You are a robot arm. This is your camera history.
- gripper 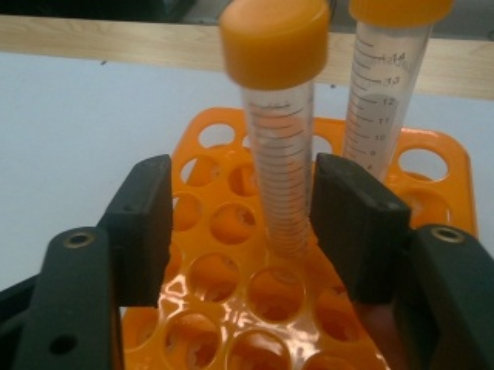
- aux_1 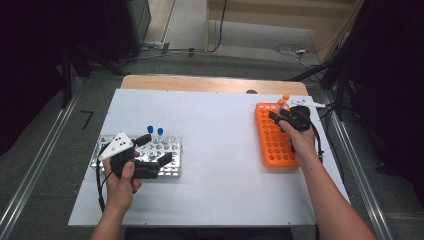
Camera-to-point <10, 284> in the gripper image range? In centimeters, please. 17.6 centimetres
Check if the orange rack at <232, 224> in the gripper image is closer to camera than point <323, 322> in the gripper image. no
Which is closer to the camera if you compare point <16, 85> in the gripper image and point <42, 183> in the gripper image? point <42, 183> in the gripper image
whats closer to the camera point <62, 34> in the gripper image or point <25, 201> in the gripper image point <25, 201> in the gripper image
